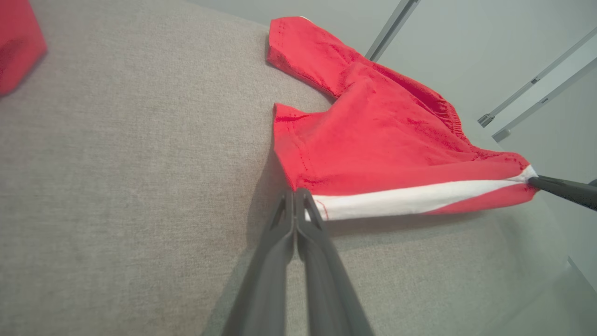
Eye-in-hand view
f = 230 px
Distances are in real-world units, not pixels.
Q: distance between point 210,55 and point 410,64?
That's roughly 86.7 cm.
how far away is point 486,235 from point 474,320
Somewhere around 11.6 cm.
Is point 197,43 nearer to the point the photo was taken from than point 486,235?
Yes.
